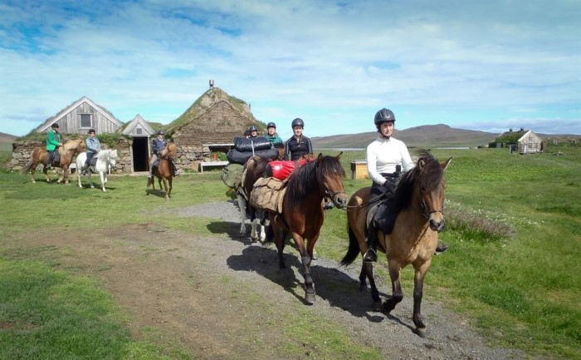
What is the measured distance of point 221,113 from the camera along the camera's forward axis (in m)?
29.4

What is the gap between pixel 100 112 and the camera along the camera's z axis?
95.2 ft

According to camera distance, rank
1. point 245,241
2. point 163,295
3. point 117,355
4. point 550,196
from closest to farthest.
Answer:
1. point 117,355
2. point 163,295
3. point 245,241
4. point 550,196

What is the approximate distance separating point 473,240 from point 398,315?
17.9 ft

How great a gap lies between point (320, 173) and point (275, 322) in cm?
239

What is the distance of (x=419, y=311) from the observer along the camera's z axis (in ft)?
18.5

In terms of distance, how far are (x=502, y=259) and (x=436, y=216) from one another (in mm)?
5565

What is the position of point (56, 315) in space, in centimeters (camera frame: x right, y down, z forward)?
(-320, 185, 525)

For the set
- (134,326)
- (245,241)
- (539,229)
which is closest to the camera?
(134,326)

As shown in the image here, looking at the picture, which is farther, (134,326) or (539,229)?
(539,229)

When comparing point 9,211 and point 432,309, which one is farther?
point 9,211

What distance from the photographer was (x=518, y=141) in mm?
60531

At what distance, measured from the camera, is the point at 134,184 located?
71.2 feet

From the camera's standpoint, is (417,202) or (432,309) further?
(432,309)

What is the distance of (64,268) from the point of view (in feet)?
24.5

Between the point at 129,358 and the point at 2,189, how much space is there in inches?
714

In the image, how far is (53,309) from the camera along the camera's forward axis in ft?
17.8

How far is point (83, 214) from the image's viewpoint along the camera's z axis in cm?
1307

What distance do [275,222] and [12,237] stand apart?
7.02 meters

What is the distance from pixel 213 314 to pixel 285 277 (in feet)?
7.19

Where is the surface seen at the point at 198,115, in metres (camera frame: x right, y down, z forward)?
(-6.91, -4.87, 28.94)

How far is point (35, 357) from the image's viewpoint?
4.26 meters

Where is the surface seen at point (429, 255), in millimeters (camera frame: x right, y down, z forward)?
(2038, 1107, 5633)
